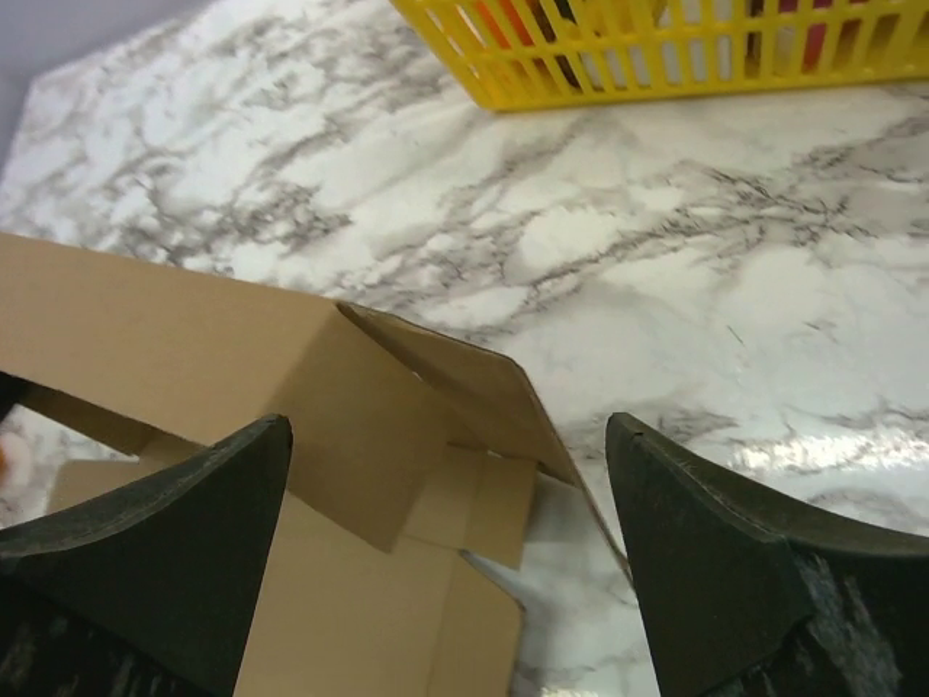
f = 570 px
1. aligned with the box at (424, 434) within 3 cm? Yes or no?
no
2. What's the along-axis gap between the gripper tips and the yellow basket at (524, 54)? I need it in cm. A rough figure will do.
about 28 cm
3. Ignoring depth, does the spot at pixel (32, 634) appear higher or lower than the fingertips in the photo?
lower
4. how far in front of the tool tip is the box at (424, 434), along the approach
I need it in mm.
about 41 mm
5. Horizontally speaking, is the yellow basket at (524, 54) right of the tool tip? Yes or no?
yes
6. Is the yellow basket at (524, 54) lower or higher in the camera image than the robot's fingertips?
higher
